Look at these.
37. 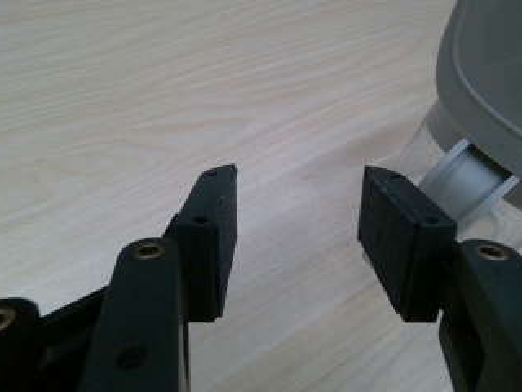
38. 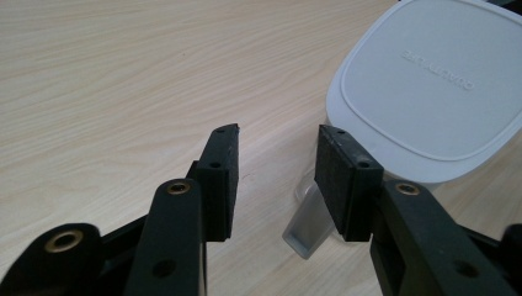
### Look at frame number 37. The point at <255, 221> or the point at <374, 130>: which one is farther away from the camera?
The point at <374, 130>

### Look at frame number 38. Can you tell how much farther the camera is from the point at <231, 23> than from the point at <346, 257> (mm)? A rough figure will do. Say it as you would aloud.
One hundred eighty-nine millimetres

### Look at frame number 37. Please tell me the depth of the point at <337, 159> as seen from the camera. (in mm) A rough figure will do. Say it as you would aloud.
Two hundred twenty-eight millimetres

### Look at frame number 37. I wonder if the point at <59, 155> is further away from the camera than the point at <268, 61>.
No

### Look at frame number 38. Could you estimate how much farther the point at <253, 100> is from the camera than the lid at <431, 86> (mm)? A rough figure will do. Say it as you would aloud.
One hundred fifty-three millimetres

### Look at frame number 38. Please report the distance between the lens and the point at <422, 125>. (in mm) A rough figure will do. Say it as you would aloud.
One hundred twenty-six millimetres

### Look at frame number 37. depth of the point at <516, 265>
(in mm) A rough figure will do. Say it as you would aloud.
Sixty-nine millimetres

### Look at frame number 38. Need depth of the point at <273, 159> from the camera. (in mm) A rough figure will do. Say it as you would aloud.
Two hundred forty-one millimetres

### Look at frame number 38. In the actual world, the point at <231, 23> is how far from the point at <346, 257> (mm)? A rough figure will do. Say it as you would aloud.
Three hundred thirty-six millimetres

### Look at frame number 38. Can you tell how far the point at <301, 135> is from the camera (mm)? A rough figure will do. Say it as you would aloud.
Two hundred sixty-three millimetres

